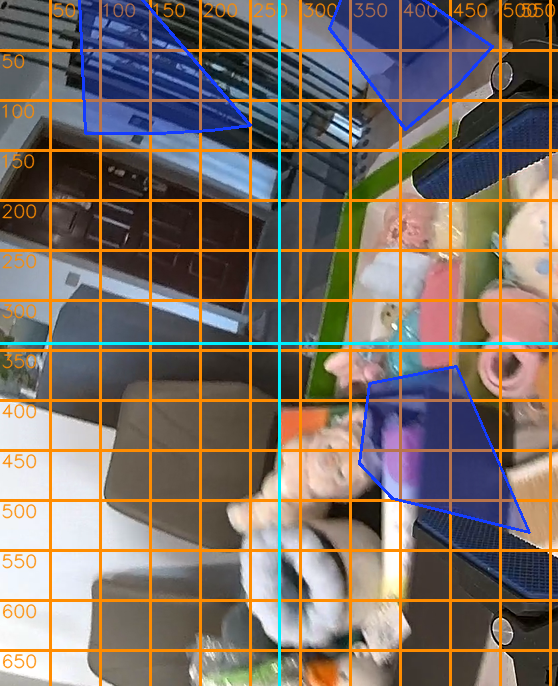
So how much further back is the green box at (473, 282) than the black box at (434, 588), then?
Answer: 7.7 cm
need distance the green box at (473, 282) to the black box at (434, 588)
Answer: 20.8 cm
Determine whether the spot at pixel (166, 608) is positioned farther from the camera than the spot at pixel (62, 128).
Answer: no
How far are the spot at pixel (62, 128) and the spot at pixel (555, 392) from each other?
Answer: 335.3 cm
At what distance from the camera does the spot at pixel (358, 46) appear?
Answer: 196.6 cm
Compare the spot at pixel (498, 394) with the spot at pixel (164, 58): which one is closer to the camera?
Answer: the spot at pixel (498, 394)
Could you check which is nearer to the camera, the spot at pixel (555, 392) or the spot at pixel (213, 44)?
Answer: the spot at pixel (555, 392)
